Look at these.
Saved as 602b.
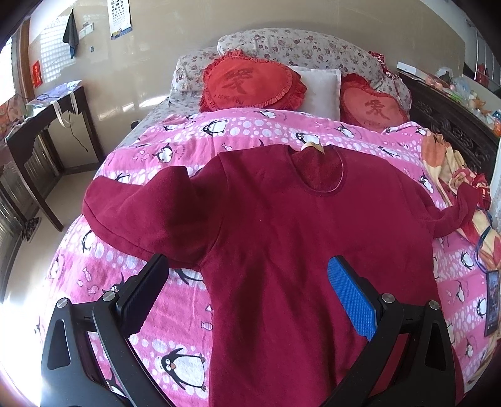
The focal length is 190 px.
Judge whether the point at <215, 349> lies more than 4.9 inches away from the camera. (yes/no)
Yes
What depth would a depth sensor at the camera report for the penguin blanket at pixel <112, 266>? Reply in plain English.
The camera depth at the penguin blanket at pixel <112, 266> is 8.5 inches.
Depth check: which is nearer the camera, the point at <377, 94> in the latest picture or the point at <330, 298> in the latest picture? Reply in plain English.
Of the point at <330, 298> in the latest picture and the point at <377, 94> in the latest picture, the one nearer the lens is the point at <330, 298> in the latest picture.
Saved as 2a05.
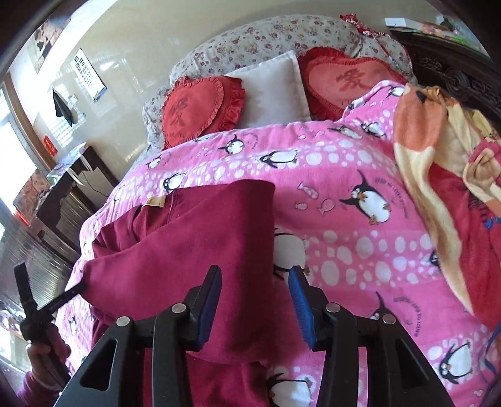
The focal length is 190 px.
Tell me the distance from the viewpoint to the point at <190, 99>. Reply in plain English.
The point at <190, 99> appears at a camera distance of 22.2 inches.
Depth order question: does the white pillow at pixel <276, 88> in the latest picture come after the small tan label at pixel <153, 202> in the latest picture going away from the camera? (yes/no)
Yes
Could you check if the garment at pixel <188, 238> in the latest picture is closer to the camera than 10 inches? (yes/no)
Yes
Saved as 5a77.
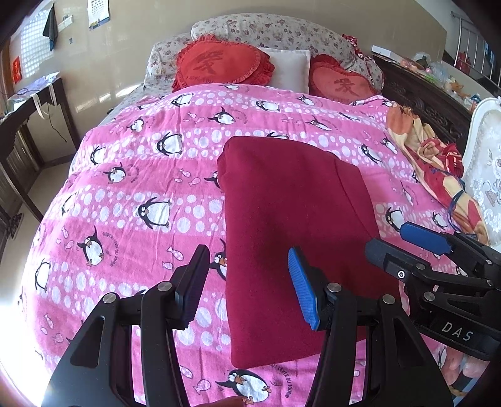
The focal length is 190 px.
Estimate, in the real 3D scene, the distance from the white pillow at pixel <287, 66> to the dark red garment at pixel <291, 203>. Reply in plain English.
The distance from the white pillow at pixel <287, 66> to the dark red garment at pixel <291, 203> is 30.8 inches.
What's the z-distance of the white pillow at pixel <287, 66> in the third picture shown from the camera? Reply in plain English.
Judging by eye, the white pillow at pixel <287, 66> in the third picture shown is 26.5 inches from the camera.
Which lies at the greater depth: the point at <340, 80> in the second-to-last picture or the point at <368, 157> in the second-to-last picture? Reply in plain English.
Of the point at <340, 80> in the second-to-last picture and the point at <368, 157> in the second-to-last picture, the one with the larger depth is the point at <340, 80> in the second-to-last picture.
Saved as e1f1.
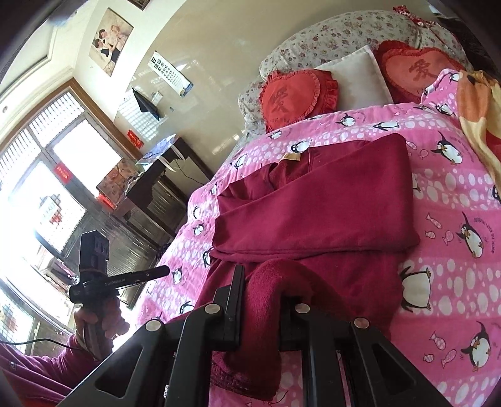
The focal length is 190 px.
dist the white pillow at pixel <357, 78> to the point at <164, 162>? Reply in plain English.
The segment joining the white pillow at pixel <357, 78> and the point at <164, 162> has a length of 64.1 inches.
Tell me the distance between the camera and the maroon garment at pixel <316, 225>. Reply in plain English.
In this image, the depth of the maroon garment at pixel <316, 225> is roughly 9.8 inches.
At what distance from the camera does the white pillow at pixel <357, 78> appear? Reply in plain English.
The white pillow at pixel <357, 78> has a depth from the camera of 19.5 inches.
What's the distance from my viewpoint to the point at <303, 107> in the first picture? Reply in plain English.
In camera coordinates, the point at <303, 107> in the first picture has a depth of 25.8 inches.
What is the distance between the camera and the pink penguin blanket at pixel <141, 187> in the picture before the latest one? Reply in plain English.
Relative to the camera, the pink penguin blanket at pixel <141, 187> in the picture before the latest one sits at a depth of 10.6 inches.
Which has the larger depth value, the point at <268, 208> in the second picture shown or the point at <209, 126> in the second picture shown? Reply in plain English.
Out of the point at <268, 208> in the second picture shown and the point at <209, 126> in the second picture shown, the one further from the camera is the point at <209, 126> in the second picture shown.
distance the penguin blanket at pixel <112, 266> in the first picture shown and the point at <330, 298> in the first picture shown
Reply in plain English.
Going straight from the penguin blanket at pixel <112, 266> in the first picture shown to the point at <330, 298> in the first picture shown covers 11.5 inches.
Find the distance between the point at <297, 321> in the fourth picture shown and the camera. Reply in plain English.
The distance from the camera to the point at <297, 321> in the fourth picture shown is 2.9 inches.
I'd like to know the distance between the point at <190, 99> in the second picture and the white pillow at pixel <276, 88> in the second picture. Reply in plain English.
The Euclidean distance from the point at <190, 99> in the second picture to the white pillow at pixel <276, 88> in the second picture measures 11.9 inches.
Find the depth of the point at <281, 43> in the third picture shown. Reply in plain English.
Looking through the camera, the point at <281, 43> in the third picture shown is about 27.2 inches away.
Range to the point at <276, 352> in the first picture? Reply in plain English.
From the lens, the point at <276, 352> in the first picture is about 6.2 inches away.
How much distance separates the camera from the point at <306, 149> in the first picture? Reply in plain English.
Looking through the camera, the point at <306, 149> in the first picture is about 11.9 inches away.
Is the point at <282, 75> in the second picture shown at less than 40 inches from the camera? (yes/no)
Yes
